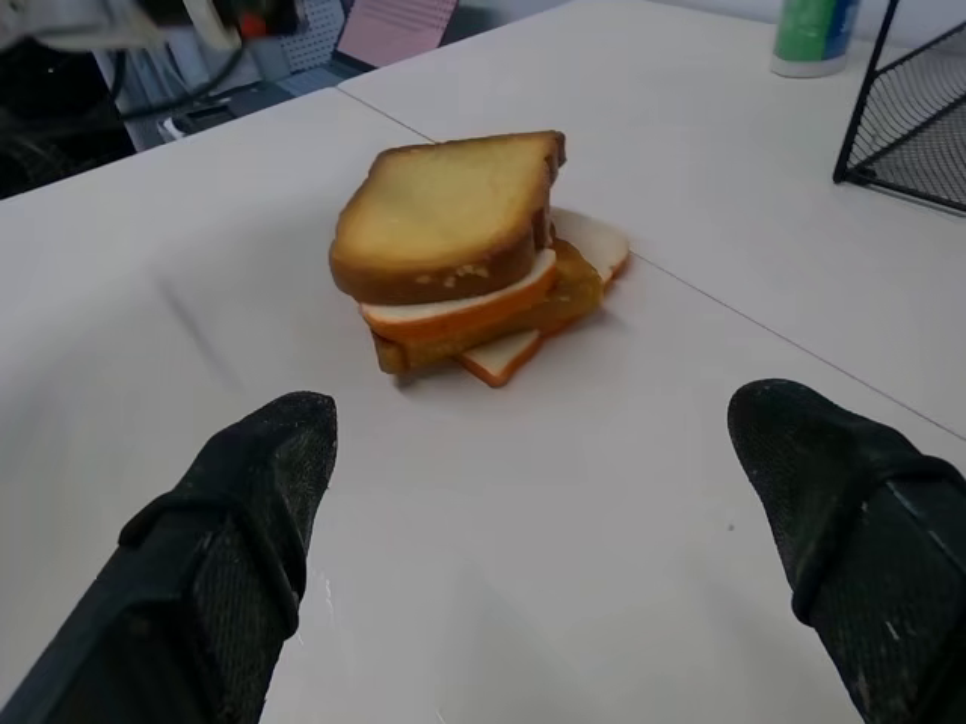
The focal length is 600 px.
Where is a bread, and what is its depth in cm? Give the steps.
Pixel: (444, 225)
Edges: (335, 234), (545, 209)
Apparent size = sqrt((545 - 335)^2 + (234 - 209)^2) = 211 px
Actual size: about 10.7 cm
Depth = focal length * actual size / apparent size = 600 * 10.7 / 211 = 30.4 cm
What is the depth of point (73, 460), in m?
0.29
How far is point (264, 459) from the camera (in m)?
0.07
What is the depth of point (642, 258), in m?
0.35
